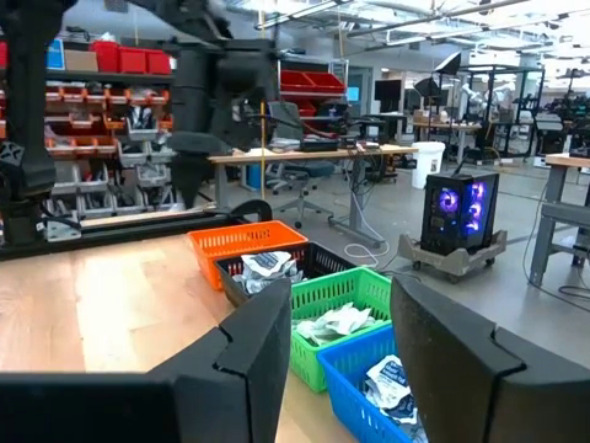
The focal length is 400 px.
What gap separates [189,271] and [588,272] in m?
2.683

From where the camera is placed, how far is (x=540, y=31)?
4585 millimetres

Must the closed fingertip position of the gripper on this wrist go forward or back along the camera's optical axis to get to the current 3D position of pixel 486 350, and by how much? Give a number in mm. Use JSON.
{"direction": "back", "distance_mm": 45}

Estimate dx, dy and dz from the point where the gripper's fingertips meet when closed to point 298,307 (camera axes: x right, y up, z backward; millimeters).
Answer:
(-9, -75, -329)

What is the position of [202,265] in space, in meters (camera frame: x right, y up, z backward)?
(-0.130, -0.061, -0.559)

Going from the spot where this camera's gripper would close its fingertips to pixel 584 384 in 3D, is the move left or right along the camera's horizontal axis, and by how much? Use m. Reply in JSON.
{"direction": "right", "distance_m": 0.019}

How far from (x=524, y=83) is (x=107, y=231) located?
17.109 ft

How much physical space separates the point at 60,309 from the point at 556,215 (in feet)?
7.447

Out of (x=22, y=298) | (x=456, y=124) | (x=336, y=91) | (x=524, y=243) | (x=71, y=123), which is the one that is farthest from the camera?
(x=456, y=124)

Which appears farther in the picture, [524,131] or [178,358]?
[524,131]

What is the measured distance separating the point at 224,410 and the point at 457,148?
5232 mm

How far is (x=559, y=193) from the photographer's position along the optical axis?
208.2 centimetres

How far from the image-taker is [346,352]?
1.072ft

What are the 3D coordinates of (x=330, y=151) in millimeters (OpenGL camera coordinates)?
(224, 444, -2551)

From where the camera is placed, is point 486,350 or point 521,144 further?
point 521,144

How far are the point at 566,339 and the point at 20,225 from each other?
204.9 cm

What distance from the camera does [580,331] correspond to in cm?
179.4

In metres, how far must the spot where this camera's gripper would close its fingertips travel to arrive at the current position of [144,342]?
0.375

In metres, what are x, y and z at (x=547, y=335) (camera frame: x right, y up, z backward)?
(1.144, -0.515, -1.770)

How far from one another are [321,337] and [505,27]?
5.392 meters

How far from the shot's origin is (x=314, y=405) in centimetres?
33.8

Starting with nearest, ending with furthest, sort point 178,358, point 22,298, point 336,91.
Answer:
point 178,358
point 22,298
point 336,91

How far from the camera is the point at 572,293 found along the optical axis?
7.101 feet

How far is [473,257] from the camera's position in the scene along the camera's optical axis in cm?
229.6

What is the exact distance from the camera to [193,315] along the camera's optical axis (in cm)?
47.7

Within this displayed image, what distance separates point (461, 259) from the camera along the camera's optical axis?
87.18 inches

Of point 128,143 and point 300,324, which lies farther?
point 128,143
